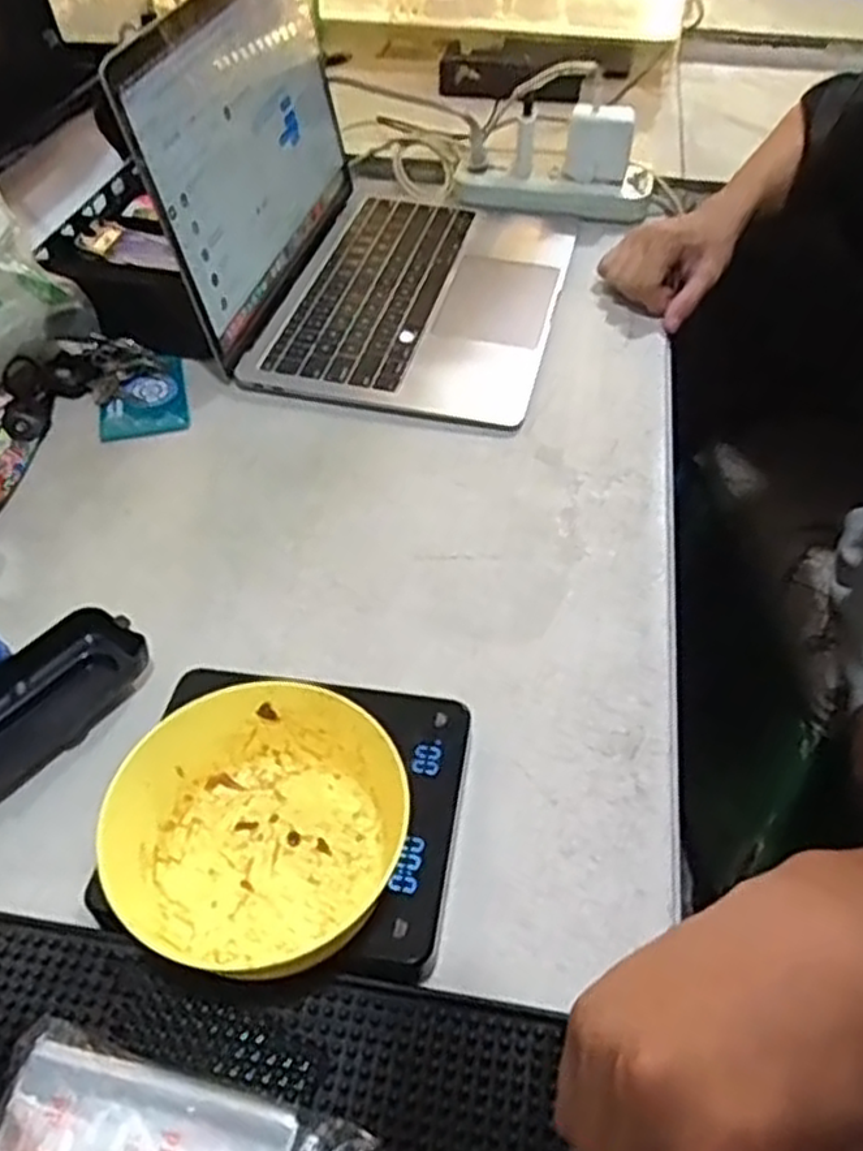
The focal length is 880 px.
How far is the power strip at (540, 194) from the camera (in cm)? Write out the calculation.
Endpoints: (452, 194), (653, 194)
True span ≈ 18.2 cm
Span in pixels = 653 - 452 = 201 px
Distance from the camera = focal length × true span / span in pixels = 880 × 18.2 / 201 = 79.7 cm
